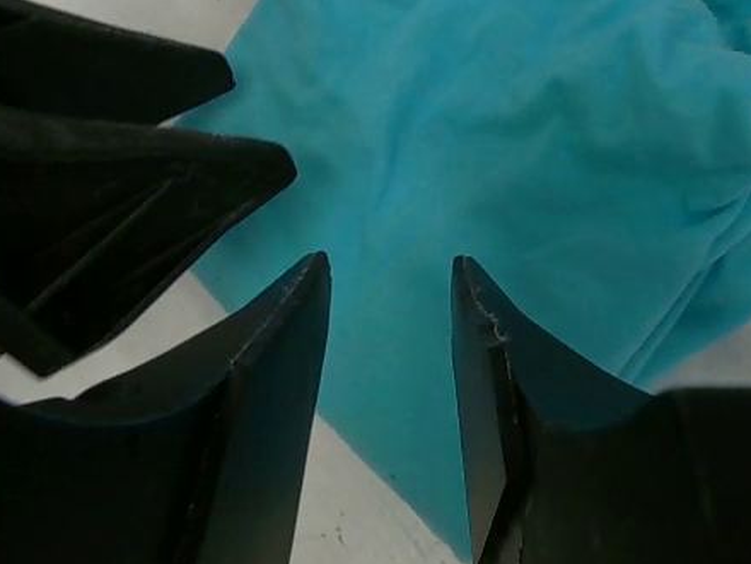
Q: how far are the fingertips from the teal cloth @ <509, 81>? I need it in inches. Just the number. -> 3.5
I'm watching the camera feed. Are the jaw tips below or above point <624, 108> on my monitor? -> below
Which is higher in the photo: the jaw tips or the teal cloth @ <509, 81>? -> the teal cloth @ <509, 81>
